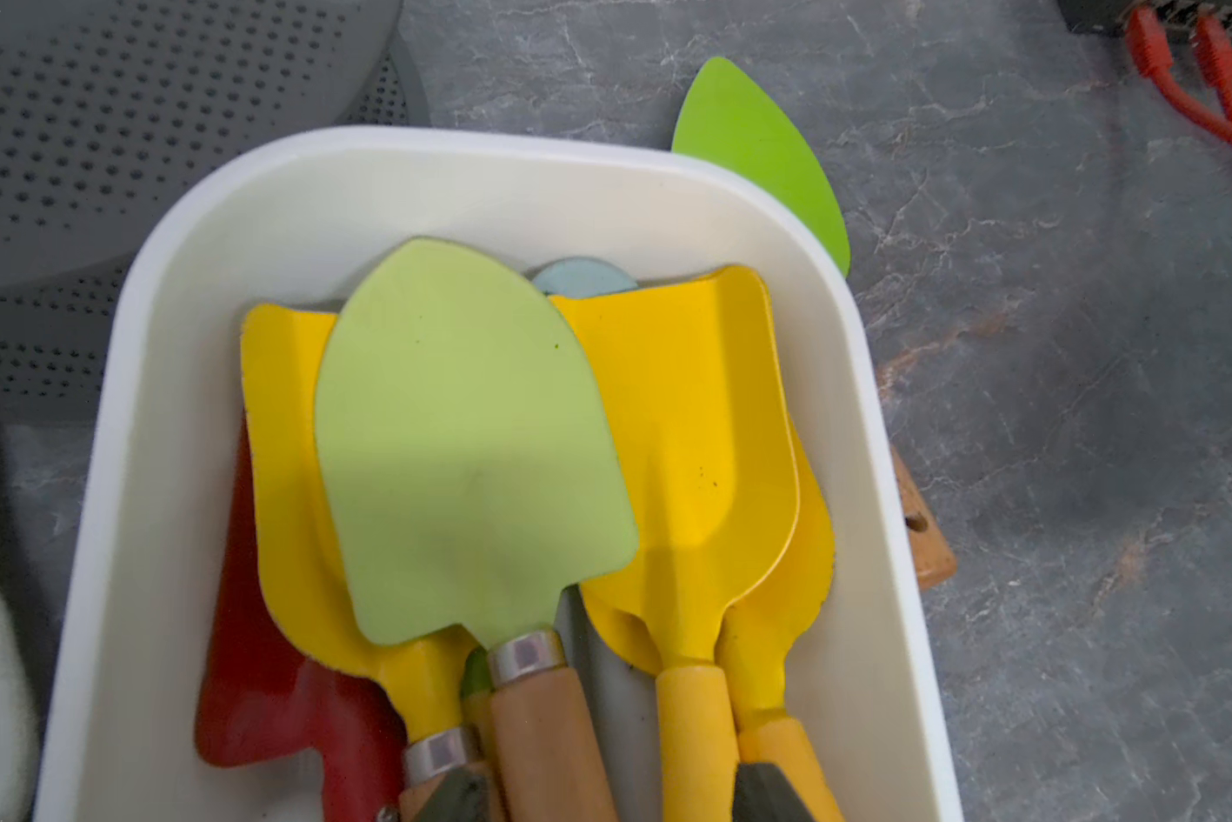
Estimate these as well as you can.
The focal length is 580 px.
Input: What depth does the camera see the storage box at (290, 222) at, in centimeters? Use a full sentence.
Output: In camera coordinates, the storage box at (290, 222) has a depth of 13.0 centimeters.
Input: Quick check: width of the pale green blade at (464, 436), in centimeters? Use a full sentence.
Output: The pale green blade at (464, 436) has a width of 7.0 centimeters.
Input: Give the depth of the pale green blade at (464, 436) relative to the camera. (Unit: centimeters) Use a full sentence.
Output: Seen from the camera, the pale green blade at (464, 436) lies at a depth of 14.6 centimeters.
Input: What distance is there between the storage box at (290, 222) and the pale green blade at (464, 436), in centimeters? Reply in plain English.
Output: Straight-line distance, the storage box at (290, 222) to the pale green blade at (464, 436): 5.8 centimeters.
